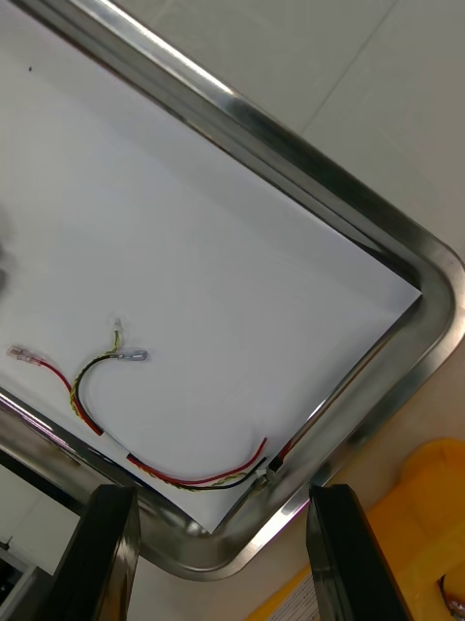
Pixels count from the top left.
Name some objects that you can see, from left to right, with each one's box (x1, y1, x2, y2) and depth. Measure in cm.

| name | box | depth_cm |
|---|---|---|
| metal tray | [0, 0, 465, 580] | 25.2 |
| white paper sheet | [0, 0, 418, 530] | 22.8 |
| wire harness | [7, 319, 267, 492] | 25.7 |

